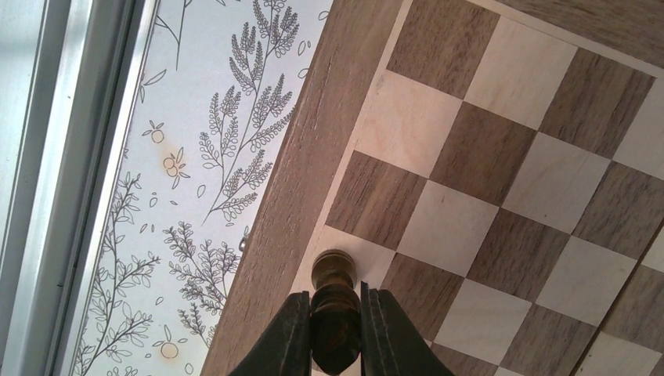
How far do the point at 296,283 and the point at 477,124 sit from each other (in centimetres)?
9.2

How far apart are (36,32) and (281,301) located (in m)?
0.152

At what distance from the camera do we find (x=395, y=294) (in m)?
0.135

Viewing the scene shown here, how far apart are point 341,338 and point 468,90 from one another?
0.307 feet

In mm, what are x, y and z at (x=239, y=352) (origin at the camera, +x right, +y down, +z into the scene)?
(-40, 68, 142)

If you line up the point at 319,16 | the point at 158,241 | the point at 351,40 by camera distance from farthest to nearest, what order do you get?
the point at 158,241
the point at 319,16
the point at 351,40

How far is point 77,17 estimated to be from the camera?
0.139m

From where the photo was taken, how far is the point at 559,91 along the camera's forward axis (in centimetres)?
11.9

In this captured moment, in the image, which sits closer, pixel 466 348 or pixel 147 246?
pixel 466 348

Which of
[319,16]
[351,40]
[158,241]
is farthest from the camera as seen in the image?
[158,241]

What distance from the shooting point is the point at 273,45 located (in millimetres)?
142

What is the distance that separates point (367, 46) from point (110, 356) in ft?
0.637

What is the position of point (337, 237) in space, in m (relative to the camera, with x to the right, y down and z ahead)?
(0.002, 0.018, 0.131)

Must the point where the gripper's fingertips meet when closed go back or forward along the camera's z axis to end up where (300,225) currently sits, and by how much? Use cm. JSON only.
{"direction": "forward", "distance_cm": 3.6}

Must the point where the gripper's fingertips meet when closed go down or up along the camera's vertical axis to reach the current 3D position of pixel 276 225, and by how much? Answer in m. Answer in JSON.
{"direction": "up", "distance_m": 0.020}

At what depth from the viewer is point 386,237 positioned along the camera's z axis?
13.1cm

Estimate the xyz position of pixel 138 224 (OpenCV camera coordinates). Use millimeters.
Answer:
(-93, 16, 159)

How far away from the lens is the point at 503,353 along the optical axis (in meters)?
0.138

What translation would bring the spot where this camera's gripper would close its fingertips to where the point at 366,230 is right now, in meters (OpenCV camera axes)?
(0.011, -0.019, 0.035)

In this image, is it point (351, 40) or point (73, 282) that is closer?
point (351, 40)

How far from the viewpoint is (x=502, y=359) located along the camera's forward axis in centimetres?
13.8

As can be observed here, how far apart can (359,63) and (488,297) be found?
0.340ft

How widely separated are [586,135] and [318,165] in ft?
0.324

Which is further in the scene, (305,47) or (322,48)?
(305,47)

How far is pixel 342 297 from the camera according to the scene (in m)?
0.096

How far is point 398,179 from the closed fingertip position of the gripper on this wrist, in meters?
0.054

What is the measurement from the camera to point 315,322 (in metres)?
0.084
